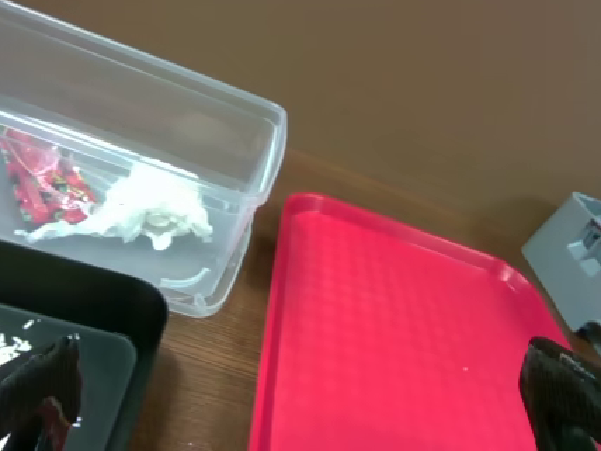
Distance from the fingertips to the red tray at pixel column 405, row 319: 32.5cm.
